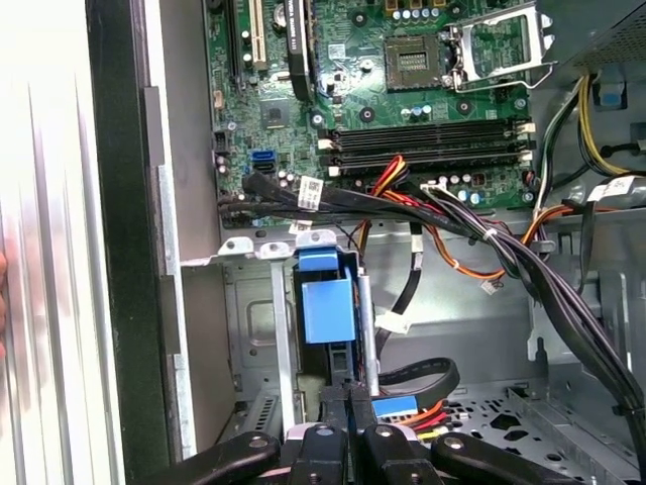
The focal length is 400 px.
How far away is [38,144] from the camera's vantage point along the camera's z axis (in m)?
0.33

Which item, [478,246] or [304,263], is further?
[478,246]

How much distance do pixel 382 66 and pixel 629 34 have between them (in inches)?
6.09

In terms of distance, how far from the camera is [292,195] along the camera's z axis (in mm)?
243

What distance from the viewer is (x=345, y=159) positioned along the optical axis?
30.1 centimetres

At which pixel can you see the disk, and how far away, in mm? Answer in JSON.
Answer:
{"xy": [328, 304], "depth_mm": 171}

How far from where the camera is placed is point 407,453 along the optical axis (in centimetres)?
9.7

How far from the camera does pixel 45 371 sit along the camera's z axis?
0.33m

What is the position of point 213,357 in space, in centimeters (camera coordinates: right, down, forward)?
(-7.3, 7.5, 27.1)

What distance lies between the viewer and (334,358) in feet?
0.58

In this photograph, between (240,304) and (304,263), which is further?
(240,304)

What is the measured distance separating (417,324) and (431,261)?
2.09 inches

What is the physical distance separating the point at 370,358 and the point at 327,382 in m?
0.02

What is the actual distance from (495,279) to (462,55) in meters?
0.17

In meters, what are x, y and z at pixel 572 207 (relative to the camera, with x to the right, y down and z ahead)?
(0.172, -0.027, 0.272)

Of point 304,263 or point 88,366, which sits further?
point 88,366

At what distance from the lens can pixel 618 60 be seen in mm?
272

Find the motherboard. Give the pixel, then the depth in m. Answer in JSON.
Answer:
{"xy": [405, 95], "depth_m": 0.308}

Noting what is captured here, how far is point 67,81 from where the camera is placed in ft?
1.08
